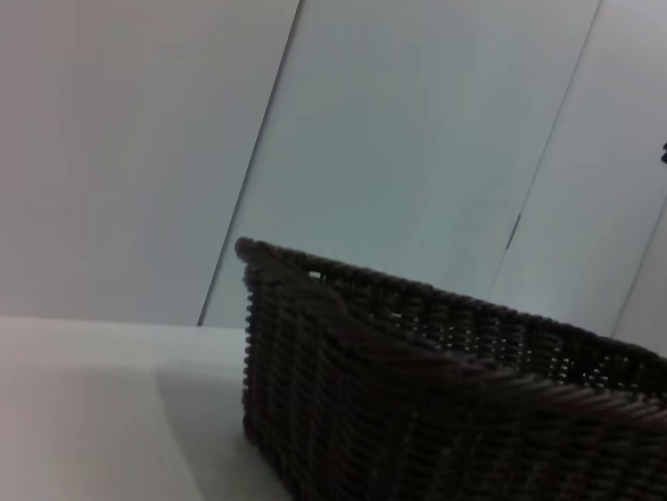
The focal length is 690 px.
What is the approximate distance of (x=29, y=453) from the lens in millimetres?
330

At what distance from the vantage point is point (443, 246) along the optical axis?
2.311 ft

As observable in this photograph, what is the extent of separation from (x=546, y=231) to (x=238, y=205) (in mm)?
396

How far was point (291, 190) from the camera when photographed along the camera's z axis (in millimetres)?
578

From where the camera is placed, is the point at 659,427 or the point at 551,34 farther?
the point at 551,34

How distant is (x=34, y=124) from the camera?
446 mm

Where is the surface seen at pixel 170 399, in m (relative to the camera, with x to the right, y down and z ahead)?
(-0.103, 0.093, 0.437)

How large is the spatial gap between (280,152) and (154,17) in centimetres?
14.3

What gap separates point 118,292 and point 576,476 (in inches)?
13.62

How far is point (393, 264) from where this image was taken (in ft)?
2.21

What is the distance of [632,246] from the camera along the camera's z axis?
905 millimetres

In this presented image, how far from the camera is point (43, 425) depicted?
1.174ft

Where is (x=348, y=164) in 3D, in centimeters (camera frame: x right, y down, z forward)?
(1.3, -7.5, 60.3)

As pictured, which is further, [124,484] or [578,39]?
[578,39]

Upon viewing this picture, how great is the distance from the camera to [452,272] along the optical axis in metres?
0.73

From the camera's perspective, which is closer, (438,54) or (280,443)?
(280,443)

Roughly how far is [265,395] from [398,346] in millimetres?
135

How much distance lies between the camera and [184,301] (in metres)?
0.56

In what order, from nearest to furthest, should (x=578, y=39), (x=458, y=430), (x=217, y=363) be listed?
(x=458, y=430), (x=217, y=363), (x=578, y=39)

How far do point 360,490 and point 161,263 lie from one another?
0.913 ft

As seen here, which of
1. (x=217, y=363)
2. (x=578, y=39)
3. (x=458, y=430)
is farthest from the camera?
(x=578, y=39)

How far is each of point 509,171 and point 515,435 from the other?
0.47 meters

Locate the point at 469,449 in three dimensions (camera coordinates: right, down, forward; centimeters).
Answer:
(5.7, 8.4, 29.5)
